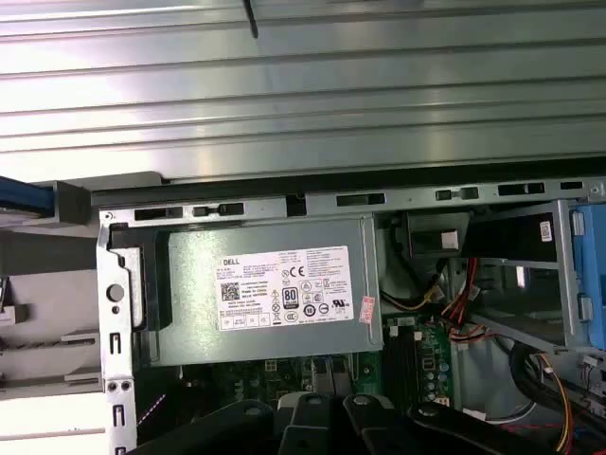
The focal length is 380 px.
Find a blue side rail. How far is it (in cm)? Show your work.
Location: (33, 193)
Edges: (24, 211), (29, 184)
Apparent span = √((29 - 24)² + (211 - 184)²) = 27 px
Actual span ≈ 2.3 cm
Distance = focal length × actual span / apparent span = 380 × 2.3 / 27 = 32.4 cm
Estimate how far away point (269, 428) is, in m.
0.102
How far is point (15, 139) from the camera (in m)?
0.377
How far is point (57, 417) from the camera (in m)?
0.366
